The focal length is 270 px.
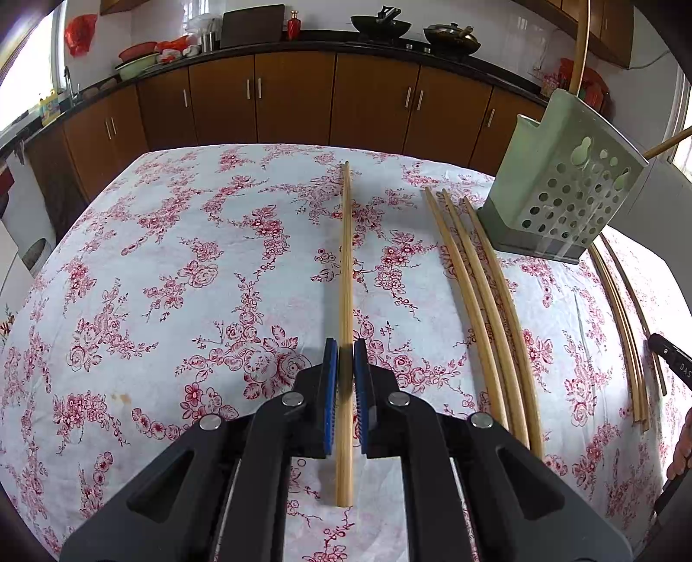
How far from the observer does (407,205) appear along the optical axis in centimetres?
21.6

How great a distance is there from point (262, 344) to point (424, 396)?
0.279ft

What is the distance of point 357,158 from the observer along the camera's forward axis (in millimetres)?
258

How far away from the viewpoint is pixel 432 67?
2.854 feet

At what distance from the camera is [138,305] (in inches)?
5.12

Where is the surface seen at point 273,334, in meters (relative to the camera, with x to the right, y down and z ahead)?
(-0.037, 0.028, 0.133)

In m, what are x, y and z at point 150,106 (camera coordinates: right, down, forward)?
(-1.109, -0.993, 0.955)

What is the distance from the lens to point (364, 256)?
17.4 cm

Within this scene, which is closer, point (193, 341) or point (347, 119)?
point (193, 341)

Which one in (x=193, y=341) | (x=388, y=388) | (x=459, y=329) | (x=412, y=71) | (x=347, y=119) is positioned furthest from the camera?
(x=347, y=119)

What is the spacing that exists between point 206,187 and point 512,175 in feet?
0.87

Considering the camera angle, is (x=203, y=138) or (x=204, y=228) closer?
(x=204, y=228)

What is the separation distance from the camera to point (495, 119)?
1.01 m

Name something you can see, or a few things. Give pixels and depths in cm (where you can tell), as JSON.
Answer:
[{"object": "flowered table", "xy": [172, 241], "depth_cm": 16.7}, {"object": "green holder", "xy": [562, 185], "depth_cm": 14.0}, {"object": "slanted stick", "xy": [667, 143]}, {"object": "upright chopstick", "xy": [580, 47]}]

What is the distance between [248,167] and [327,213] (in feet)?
0.36

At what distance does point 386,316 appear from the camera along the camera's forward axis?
147 millimetres

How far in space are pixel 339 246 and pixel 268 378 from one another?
3.86 inches

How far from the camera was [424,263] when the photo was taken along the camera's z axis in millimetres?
176
